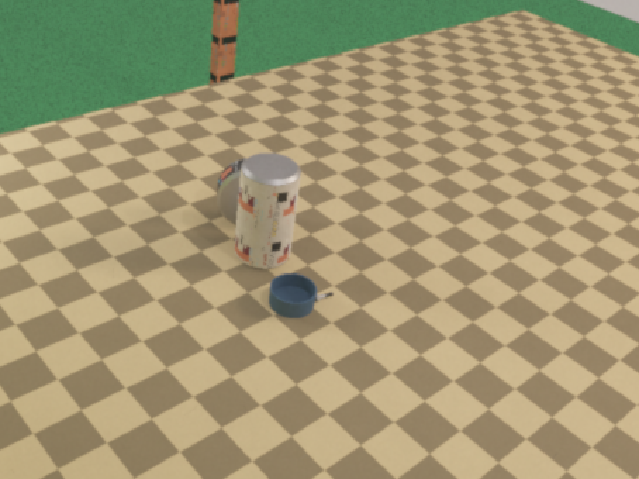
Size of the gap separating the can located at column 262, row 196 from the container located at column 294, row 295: 1.3 inches
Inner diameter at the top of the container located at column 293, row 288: 1.9 inches
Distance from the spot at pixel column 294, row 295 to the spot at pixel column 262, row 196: 4.6 inches
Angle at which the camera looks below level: 36 degrees
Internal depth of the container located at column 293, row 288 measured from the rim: 0.7 inches
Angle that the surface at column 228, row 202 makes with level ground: 90 degrees
